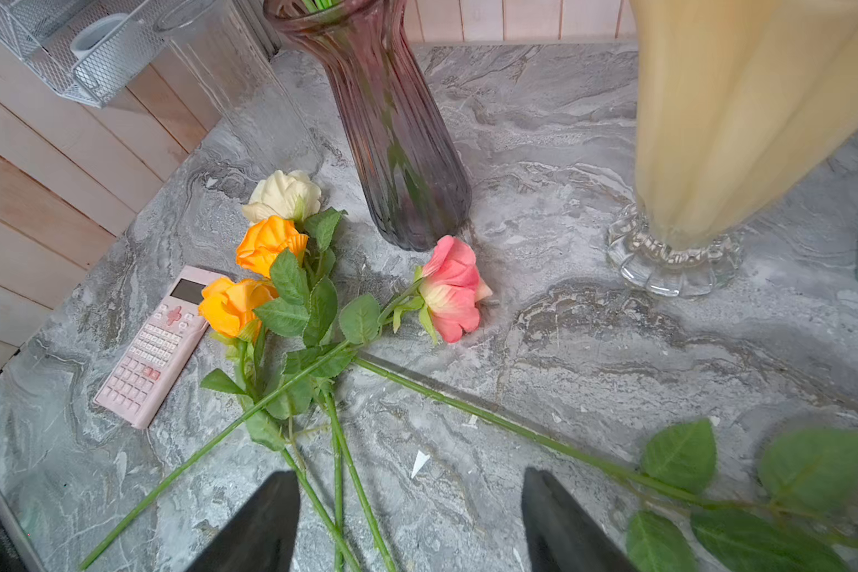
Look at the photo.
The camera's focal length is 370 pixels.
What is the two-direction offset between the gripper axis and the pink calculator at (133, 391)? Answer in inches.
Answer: 11.2 inches left, 6.9 inches down
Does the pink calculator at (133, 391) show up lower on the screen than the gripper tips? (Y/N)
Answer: N
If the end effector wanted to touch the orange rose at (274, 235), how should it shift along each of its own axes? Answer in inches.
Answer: 5.6 inches left, 1.6 inches down, 11.2 inches forward
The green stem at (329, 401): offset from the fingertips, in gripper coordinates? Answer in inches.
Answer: 2.8 inches left, 5.3 inches down, 6.7 inches forward
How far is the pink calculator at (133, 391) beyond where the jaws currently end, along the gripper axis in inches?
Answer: ~8.8 inches
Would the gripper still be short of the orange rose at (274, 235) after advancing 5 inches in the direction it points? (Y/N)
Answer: Y
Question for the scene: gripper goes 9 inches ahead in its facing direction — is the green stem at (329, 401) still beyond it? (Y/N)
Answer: N
